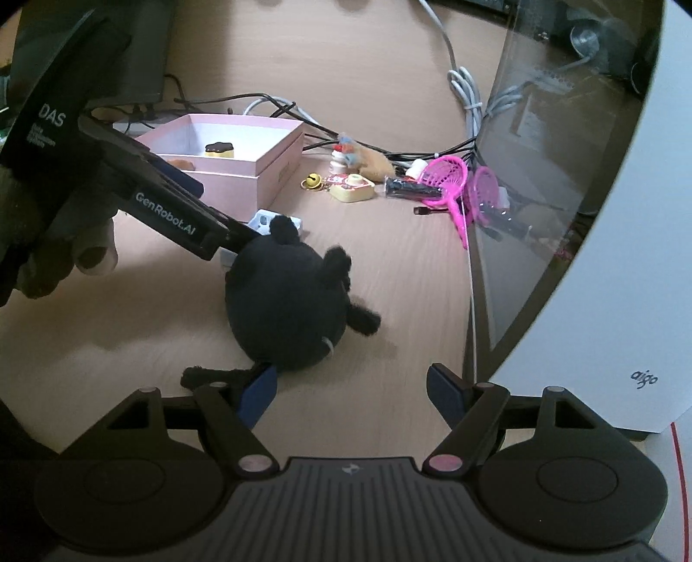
### Guess how far point (308, 296) is from the lens. Report lengths in cm.
about 16.5 cm

### For this image, determine the depth of the black plush toy near (288, 303). Report lengths in cm.
about 16.4 cm

### Estimate the camera's range to point (216, 462). Report lengths in cm.
about 5.4 cm

### Is it the case that point (347, 366) is closer to the camera than point (504, 318)? Write 1 for yes and 0 for no.
0

### How far is point (392, 294) from me, looking through this camera, in cm?
about 27.2 cm

### Of point (422, 336) and point (97, 161), which one is farther from the camera?
point (422, 336)

### For the log: distance between the black plush toy near (288, 303) and point (347, 366), in cm?
about 7.1 cm

